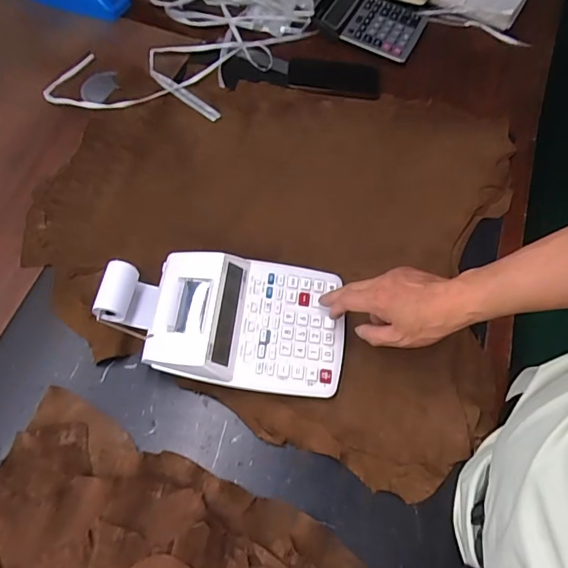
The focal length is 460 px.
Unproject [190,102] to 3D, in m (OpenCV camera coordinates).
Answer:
(-0.152, -0.293, 0.741)

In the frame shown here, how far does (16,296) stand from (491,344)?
0.60m

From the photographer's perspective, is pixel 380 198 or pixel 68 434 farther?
pixel 380 198

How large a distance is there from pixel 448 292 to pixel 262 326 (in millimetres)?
213

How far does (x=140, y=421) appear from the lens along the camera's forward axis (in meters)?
0.52

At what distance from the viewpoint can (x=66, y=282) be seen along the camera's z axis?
22.99 inches

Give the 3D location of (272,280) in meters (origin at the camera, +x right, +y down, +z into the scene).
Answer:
(-0.014, -0.005, 0.569)

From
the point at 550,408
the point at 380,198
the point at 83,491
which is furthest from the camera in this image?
the point at 380,198

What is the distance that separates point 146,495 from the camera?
47.1 cm

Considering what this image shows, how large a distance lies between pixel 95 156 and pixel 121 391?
0.36 meters

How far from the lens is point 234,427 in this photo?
521mm

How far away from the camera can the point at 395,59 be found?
2.746 ft

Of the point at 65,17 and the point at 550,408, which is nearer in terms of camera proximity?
the point at 550,408

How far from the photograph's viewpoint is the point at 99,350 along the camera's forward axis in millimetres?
540

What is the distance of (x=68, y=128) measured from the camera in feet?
2.35

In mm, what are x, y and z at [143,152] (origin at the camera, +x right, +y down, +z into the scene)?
(-215, -202, 699)

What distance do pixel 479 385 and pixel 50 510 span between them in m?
0.49

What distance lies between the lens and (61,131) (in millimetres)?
714

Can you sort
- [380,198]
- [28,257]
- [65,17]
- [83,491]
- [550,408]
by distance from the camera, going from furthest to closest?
[65,17] → [380,198] → [28,257] → [83,491] → [550,408]

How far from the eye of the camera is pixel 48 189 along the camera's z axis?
65.9 centimetres

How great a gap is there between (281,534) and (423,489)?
0.16 meters

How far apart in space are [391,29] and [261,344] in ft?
2.23

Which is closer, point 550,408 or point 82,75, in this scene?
point 550,408
